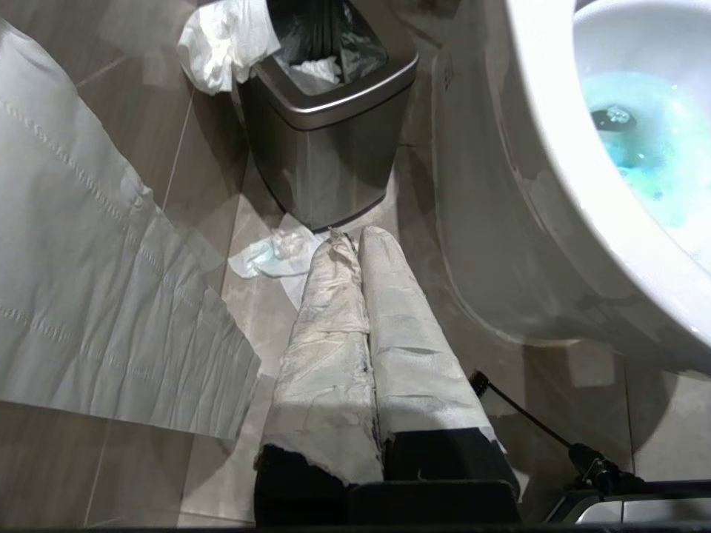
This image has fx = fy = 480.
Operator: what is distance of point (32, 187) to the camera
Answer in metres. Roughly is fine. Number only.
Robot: 0.14
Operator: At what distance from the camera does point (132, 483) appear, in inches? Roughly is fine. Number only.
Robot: 18
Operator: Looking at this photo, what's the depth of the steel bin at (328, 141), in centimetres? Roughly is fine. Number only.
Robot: 58
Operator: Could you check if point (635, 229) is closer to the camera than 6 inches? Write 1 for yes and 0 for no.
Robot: 0
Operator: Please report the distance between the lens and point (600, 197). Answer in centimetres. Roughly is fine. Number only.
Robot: 35
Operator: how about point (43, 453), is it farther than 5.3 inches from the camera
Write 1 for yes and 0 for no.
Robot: 1
